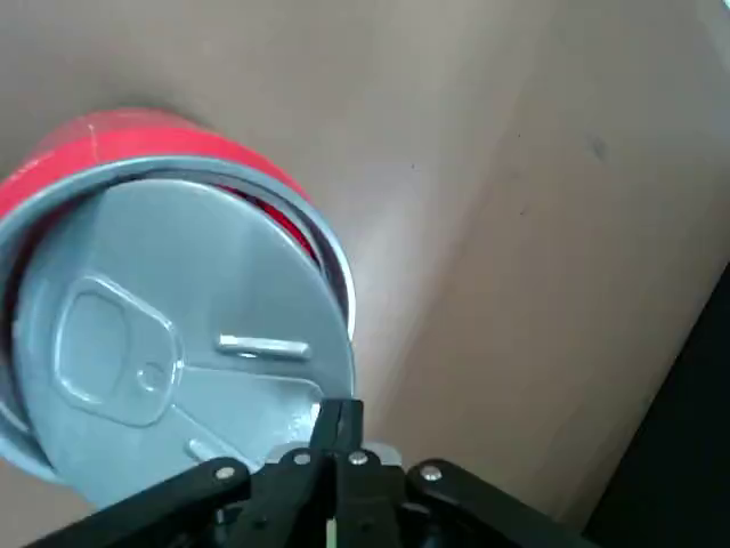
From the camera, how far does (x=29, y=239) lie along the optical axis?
0.16 metres

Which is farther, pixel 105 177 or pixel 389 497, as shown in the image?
pixel 105 177

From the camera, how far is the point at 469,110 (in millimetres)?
475

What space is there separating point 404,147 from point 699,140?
1.873 ft

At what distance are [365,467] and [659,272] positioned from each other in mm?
869

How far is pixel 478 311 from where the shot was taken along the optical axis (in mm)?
592

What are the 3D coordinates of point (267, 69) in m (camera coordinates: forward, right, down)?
(0.364, -0.082, -0.175)

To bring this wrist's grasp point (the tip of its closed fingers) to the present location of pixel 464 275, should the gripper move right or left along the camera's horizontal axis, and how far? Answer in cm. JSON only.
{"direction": "right", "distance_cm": 13.1}

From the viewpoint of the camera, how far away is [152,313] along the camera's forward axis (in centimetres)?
18.3

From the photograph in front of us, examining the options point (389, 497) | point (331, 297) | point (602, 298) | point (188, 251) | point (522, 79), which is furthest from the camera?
point (602, 298)

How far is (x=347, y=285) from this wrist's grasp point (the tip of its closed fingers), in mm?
87

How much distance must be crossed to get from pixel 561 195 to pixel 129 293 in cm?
56.2

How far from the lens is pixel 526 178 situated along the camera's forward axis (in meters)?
0.55

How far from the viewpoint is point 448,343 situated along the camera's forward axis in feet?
1.92

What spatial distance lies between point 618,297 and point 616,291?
0.01 metres

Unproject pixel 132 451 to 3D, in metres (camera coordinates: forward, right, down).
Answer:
(0.196, -0.105, 0.077)

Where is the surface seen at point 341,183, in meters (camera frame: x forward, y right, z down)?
(0.432, -0.025, -0.095)

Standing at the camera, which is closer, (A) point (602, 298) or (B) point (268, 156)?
(B) point (268, 156)

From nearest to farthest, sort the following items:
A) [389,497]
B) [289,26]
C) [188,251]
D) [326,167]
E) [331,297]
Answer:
[389,497] → [188,251] → [331,297] → [289,26] → [326,167]

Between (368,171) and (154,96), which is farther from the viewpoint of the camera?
(368,171)

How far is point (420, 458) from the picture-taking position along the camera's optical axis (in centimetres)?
64.1

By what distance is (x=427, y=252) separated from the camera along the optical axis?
1.689 feet

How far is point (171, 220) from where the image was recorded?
0.17m

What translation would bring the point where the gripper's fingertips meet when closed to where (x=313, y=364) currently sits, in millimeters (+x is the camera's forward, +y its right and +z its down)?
(47, -16, -12)

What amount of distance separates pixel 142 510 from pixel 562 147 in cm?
60.1

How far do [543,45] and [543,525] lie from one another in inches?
21.24

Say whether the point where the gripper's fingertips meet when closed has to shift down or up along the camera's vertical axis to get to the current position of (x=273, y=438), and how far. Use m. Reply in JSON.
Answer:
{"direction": "down", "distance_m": 0.023}
